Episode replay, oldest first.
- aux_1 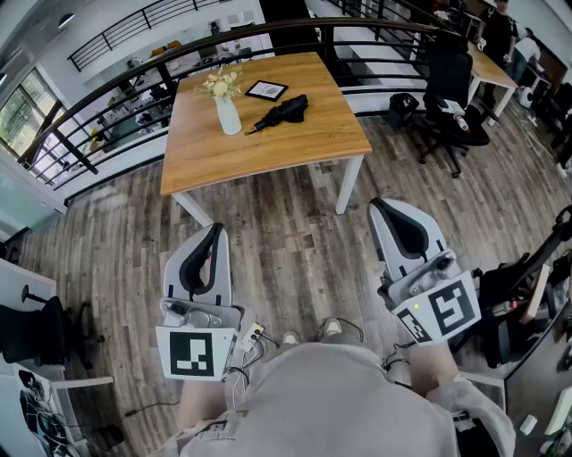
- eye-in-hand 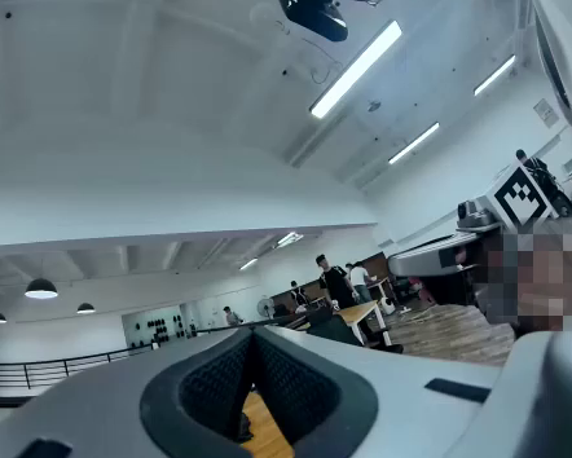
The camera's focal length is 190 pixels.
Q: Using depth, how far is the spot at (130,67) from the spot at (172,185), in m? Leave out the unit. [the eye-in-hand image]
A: 1.38
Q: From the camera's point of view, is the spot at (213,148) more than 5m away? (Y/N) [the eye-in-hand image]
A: N
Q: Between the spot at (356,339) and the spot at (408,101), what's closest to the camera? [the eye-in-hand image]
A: spot at (356,339)
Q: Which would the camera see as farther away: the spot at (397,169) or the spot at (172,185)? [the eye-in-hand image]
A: spot at (397,169)
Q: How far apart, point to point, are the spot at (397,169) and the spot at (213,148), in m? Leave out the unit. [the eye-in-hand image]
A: 4.77
